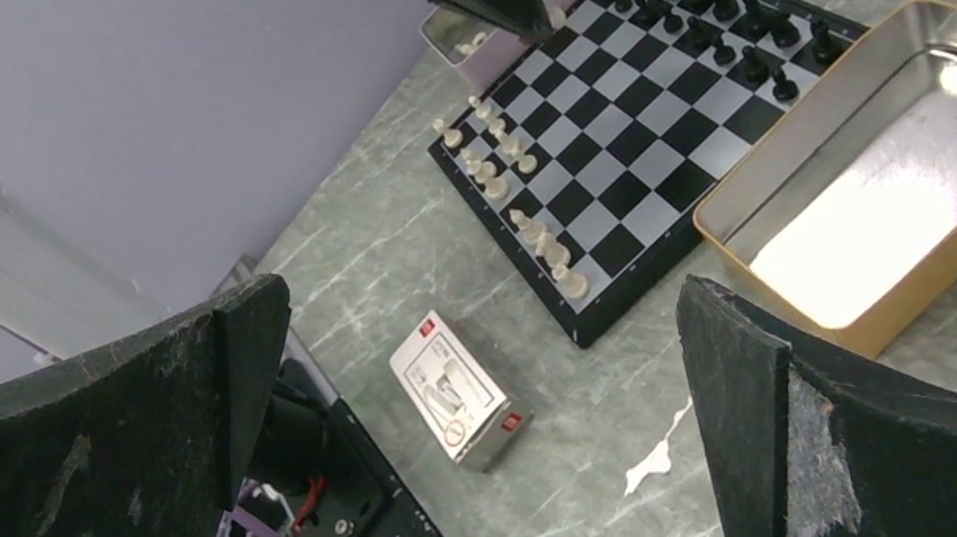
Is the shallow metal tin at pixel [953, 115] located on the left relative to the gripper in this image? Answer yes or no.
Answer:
No.
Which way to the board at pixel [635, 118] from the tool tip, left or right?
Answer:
Right.
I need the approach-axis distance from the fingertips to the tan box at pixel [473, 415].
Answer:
9.9 centimeters.
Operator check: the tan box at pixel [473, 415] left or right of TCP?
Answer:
Left.
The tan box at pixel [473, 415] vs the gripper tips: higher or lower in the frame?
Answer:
Lower.
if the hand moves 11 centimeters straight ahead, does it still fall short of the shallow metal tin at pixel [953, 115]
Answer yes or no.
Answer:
Yes.
